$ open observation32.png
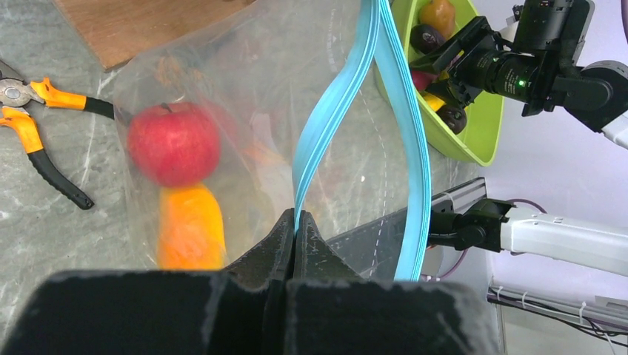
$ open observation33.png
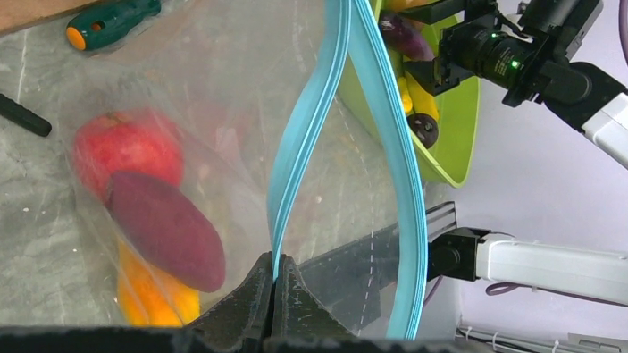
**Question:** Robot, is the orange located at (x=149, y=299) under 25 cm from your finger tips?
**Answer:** yes

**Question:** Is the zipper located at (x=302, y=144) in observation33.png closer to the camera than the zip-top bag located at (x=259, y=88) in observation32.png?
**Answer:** yes

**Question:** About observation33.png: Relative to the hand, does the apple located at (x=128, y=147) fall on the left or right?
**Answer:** left

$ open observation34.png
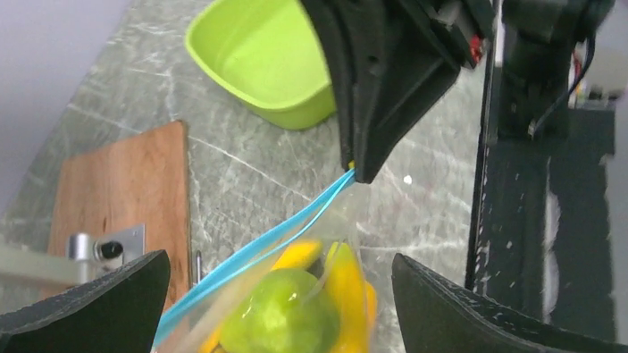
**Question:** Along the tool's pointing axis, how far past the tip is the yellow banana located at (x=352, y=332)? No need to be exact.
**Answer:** 4 cm

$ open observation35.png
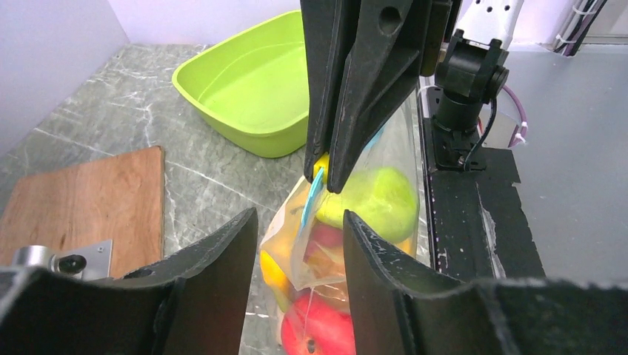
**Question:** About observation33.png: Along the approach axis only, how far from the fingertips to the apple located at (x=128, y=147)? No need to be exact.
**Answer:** 13 cm

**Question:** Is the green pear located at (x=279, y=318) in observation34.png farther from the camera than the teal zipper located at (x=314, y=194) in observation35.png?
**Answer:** yes

